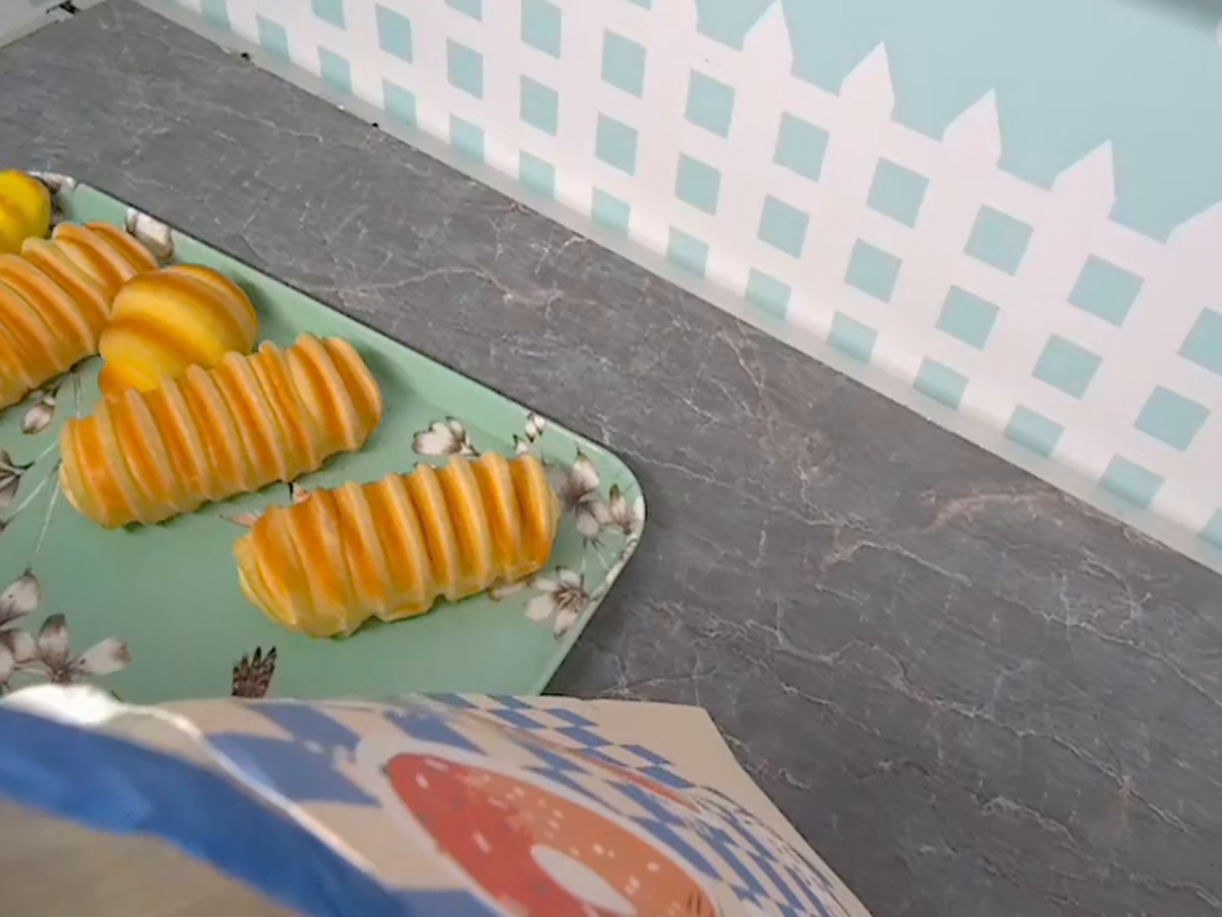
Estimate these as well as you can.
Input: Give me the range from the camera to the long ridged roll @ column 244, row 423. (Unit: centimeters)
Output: Close to 50.2 centimeters.
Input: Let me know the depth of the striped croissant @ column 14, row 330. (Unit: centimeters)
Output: It's about 52.5 centimeters away.
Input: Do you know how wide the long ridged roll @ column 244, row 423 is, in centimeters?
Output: That'd be about 6.0 centimeters.
